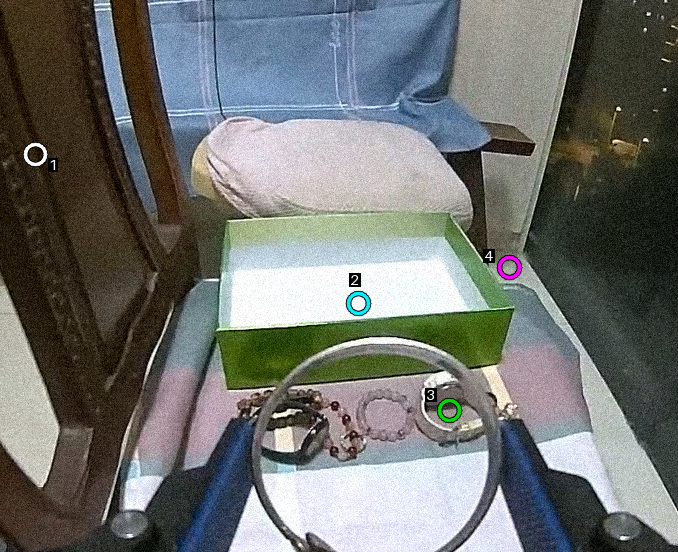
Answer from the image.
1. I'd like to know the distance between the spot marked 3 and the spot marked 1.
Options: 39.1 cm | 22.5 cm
39.1 cm
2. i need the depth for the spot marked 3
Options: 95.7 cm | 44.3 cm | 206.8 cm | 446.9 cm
44.3 cm
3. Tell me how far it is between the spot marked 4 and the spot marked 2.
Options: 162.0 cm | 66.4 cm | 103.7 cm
103.7 cm
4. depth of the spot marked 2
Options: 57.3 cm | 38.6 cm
57.3 cm
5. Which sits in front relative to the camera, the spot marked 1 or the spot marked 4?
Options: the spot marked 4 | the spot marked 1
the spot marked 1
